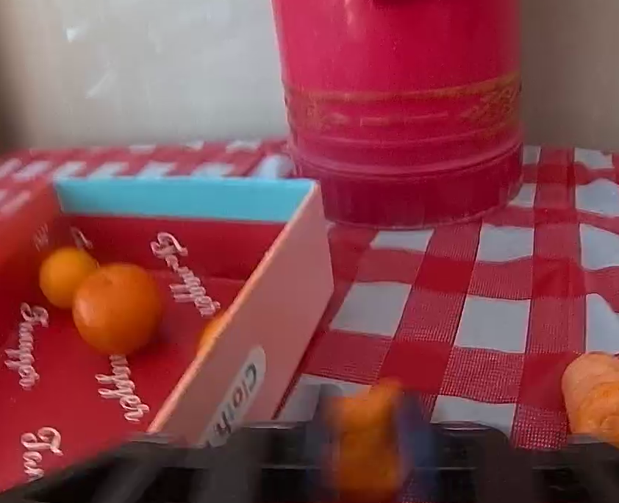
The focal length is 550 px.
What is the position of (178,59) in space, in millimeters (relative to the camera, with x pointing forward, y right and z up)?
(480, -124, 177)

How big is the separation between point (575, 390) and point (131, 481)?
0.475 feet

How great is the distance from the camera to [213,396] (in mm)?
154

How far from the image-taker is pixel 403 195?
291 millimetres

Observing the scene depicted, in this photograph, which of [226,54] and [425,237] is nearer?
[425,237]

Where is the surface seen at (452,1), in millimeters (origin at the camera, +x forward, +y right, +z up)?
(241, 67, 122)

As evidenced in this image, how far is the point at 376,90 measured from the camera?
26.8 cm

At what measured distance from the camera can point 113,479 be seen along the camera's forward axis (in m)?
0.080

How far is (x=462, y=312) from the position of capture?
0.234m

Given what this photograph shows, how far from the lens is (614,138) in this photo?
36.7 centimetres

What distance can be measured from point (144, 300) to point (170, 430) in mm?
105

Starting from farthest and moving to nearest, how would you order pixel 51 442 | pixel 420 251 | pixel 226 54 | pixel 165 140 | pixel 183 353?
pixel 165 140, pixel 226 54, pixel 420 251, pixel 183 353, pixel 51 442

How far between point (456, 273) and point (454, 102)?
0.088m

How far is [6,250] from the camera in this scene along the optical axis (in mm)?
261

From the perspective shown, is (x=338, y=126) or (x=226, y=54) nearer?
(x=338, y=126)

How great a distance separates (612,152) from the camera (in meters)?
0.345

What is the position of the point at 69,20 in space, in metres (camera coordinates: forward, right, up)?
(0.500, -0.256, 0.240)

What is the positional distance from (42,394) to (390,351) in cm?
15.8

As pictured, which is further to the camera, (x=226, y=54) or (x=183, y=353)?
(x=226, y=54)

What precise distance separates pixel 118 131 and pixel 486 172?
403 mm

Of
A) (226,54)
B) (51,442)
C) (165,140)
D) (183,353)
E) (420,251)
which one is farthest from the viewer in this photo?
(165,140)

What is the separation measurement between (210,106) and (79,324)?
31.3 cm

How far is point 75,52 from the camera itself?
1.702ft
